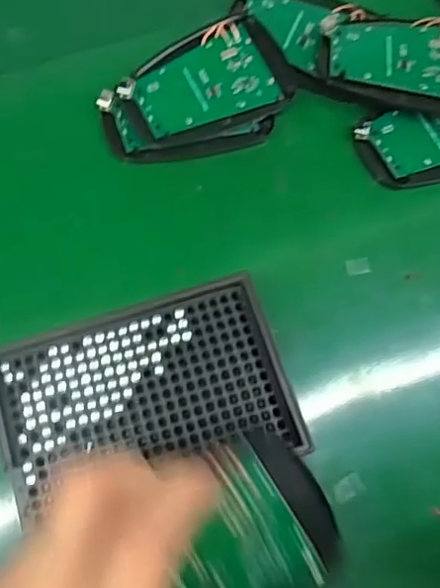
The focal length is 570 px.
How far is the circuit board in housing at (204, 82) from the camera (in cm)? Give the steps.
Edge pixels: (141, 132), (267, 52)
Actual span ≈ 8.7 cm
Span in pixels = √((267 − 141)² + (132 − 52)²) = 149 px
Distance = focal length × actual span / span in pixels = 570 × 8.7 / 149 = 33.3 cm
